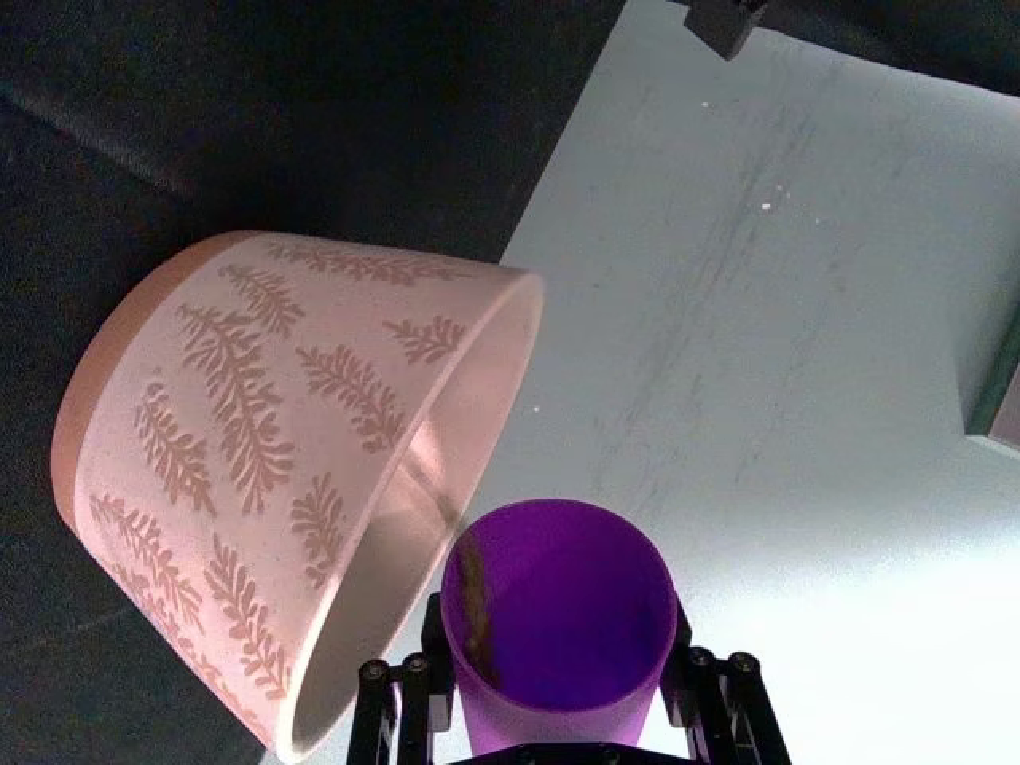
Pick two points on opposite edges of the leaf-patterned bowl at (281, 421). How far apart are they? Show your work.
Actual span ≈ 9.6 cm
Opposite edges: (161, 632), (383, 249)
Span in pixels = √((383 - 161)² + (632 - 249)²) = 443 px
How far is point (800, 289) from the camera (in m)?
0.702
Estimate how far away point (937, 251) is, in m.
0.690
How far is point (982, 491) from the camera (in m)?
0.660
